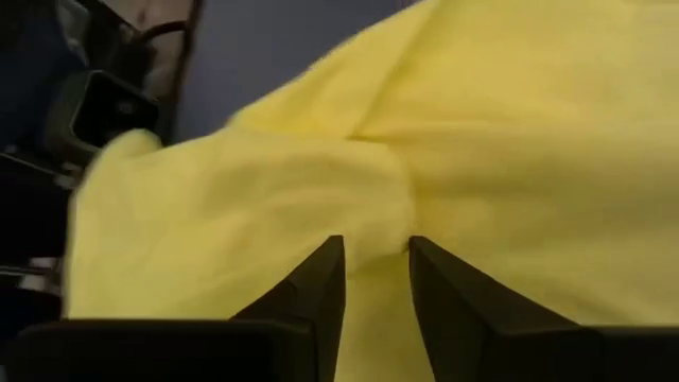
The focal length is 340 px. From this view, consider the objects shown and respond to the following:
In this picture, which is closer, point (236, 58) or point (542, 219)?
point (542, 219)

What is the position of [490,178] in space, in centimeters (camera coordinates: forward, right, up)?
(11.5, 5.1, 0.5)

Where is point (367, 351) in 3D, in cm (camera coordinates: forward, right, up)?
(11.7, 0.9, -5.5)

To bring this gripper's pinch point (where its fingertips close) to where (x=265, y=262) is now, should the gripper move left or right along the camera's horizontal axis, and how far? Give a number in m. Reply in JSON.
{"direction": "left", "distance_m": 0.039}

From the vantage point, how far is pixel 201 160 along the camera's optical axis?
14.8cm

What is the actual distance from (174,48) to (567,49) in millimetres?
233

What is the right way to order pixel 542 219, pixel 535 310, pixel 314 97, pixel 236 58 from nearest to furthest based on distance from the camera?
1. pixel 535 310
2. pixel 542 219
3. pixel 314 97
4. pixel 236 58

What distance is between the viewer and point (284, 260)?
0.131 metres

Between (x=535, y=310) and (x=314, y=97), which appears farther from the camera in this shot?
(x=314, y=97)

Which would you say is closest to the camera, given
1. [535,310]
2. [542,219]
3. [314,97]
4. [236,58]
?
[535,310]

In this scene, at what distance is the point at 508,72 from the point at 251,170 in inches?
4.11

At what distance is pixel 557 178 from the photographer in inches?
4.20

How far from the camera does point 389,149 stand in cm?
13.1

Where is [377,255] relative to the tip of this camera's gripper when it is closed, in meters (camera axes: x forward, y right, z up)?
(0.014, 0.003, -0.004)

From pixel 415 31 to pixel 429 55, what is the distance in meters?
0.012

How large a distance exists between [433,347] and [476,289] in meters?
0.025

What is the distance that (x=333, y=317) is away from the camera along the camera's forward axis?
87 mm

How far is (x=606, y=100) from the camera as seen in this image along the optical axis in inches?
4.31

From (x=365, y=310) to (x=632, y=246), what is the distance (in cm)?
8.3

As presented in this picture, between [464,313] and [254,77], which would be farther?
[254,77]

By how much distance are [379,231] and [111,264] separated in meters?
0.121

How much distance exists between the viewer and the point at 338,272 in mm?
92

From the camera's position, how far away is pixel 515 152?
111 mm

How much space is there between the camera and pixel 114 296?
0.482ft

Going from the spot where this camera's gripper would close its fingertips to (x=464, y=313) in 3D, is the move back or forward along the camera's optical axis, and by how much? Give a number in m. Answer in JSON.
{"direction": "back", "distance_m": 0.040}

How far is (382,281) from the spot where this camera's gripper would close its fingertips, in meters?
0.019

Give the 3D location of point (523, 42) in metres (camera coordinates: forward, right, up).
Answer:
(0.128, 0.069, 0.056)
